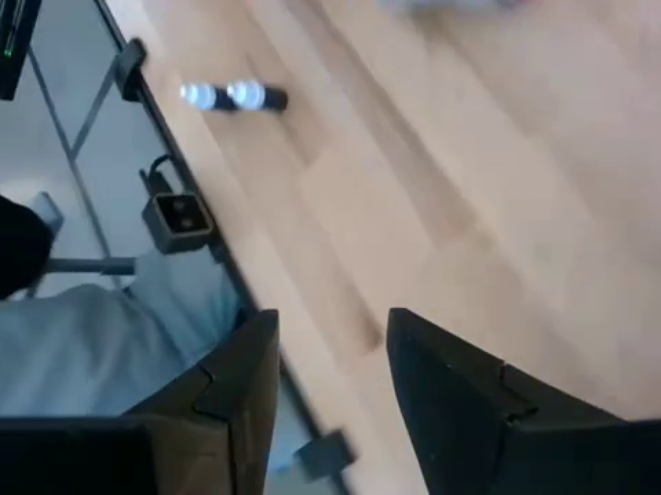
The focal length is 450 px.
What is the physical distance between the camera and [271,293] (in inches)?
13.92

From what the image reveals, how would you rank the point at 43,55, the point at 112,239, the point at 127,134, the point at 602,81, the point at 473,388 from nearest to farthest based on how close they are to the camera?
1. the point at 473,388
2. the point at 602,81
3. the point at 127,134
4. the point at 112,239
5. the point at 43,55

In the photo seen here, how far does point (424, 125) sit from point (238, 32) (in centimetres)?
18.1

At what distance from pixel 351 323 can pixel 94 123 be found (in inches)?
85.48

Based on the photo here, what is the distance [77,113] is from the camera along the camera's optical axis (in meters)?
2.116

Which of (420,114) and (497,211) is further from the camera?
(420,114)

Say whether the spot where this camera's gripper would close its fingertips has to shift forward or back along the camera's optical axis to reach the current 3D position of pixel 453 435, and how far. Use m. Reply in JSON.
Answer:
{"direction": "back", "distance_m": 0.035}

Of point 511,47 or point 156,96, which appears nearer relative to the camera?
point 511,47

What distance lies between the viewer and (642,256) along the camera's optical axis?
212mm

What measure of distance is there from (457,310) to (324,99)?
0.163 metres

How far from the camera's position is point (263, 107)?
1.028 ft

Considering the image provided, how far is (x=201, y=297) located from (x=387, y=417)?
553 millimetres

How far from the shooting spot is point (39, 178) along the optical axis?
8.094ft

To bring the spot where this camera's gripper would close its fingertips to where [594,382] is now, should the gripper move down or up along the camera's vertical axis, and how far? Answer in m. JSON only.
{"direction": "down", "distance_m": 0.047}

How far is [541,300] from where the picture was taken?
23.8 centimetres

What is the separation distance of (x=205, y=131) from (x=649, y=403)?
0.351 metres

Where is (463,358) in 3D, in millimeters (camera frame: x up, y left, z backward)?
(-19, -23, -79)

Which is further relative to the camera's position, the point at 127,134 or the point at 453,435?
the point at 127,134

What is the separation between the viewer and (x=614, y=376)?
0.223 metres

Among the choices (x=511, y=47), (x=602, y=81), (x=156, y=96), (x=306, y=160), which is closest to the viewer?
(x=602, y=81)

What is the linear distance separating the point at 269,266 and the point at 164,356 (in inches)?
20.48

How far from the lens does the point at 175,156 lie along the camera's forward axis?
16.23 inches

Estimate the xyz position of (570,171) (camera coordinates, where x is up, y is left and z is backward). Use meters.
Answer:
(0.037, -0.115, -0.225)

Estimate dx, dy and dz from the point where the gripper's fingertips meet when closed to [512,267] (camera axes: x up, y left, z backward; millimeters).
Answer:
(8, -96, -136)

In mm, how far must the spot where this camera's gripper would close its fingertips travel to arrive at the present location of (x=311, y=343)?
231

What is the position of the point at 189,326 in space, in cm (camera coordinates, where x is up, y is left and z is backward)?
(-14.3, 25.5, -77.9)

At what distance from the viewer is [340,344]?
0.318 metres
